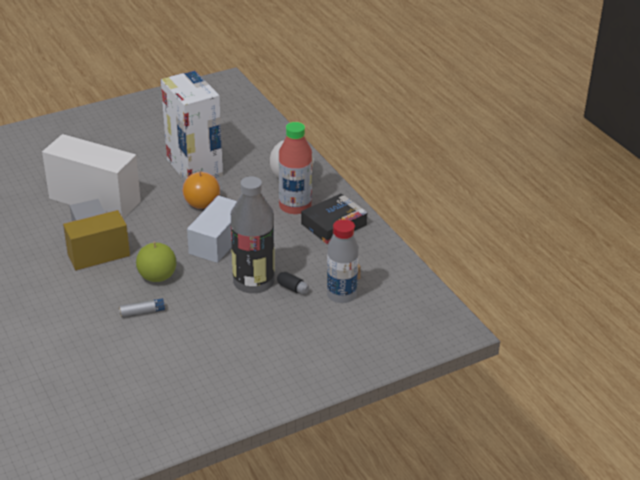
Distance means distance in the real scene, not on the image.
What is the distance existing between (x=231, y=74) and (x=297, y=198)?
47.6 centimetres

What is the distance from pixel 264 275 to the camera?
70.77 inches

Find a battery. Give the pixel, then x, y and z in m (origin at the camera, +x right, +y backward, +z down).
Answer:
[142, 307], at (-0.260, -1.760, 0.099)

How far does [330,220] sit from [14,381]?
556 millimetres

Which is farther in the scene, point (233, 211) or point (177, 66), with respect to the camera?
point (177, 66)

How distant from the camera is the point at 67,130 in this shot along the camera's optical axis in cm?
216.6

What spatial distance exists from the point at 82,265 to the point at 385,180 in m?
1.649

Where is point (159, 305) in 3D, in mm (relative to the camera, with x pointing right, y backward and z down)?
(-236, -1766, 96)

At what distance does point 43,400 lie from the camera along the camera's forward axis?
5.344ft

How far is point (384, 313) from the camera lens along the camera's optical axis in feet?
5.840

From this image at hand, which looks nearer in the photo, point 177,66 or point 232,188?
point 232,188

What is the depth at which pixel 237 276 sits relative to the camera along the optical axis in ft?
5.919

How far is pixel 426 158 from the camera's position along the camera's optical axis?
348.0cm

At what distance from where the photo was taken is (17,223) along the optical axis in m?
1.944

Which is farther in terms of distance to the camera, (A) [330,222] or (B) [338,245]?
(A) [330,222]

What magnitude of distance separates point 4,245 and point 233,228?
1.311ft

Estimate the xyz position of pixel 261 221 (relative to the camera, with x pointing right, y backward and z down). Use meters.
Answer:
(-0.085, -1.737, -0.027)

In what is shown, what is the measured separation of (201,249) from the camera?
1.868 metres
